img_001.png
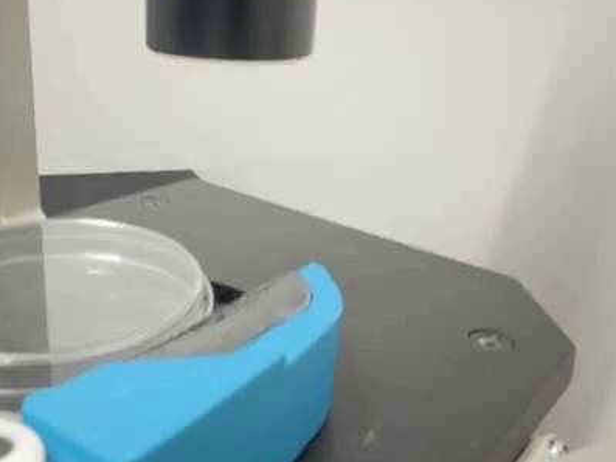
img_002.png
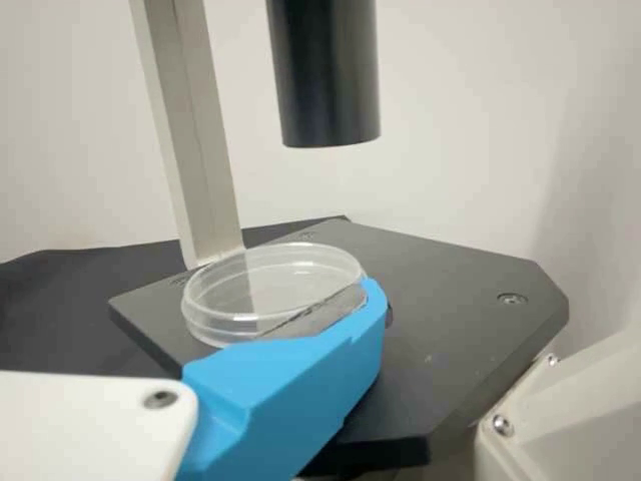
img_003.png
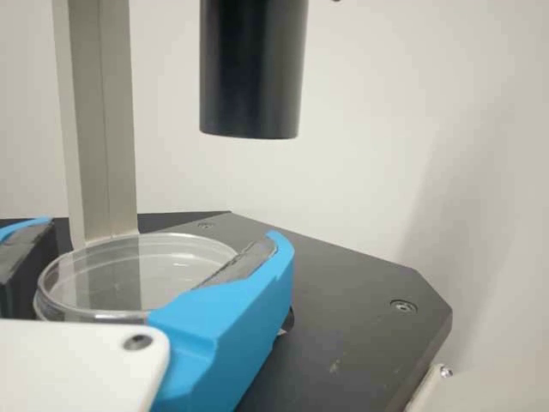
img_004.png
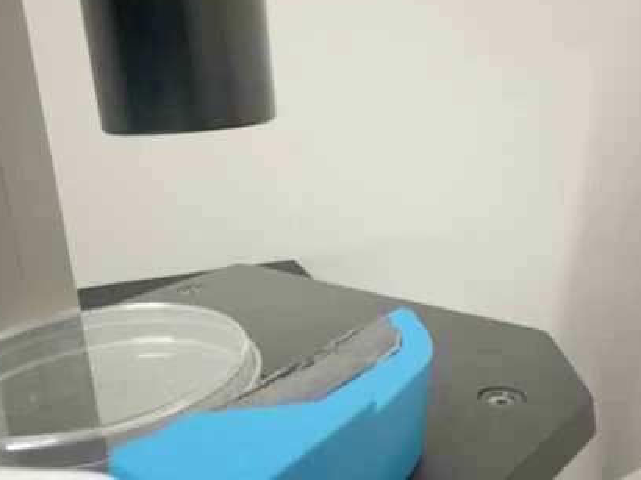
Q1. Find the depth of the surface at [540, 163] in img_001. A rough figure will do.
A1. approximately 13 in

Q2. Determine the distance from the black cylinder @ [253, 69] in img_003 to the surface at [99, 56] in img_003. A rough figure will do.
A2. approximately 5 in

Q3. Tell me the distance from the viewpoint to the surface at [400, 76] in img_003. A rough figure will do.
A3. approximately 12 in

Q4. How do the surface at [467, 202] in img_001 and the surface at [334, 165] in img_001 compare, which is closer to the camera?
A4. the surface at [467, 202] in img_001

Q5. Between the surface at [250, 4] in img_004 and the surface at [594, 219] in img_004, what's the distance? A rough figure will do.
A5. approximately 8 in

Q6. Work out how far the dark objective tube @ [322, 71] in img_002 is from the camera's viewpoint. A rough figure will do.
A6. approximately 7 in

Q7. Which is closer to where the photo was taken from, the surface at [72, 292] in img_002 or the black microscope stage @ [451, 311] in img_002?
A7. the black microscope stage @ [451, 311] in img_002

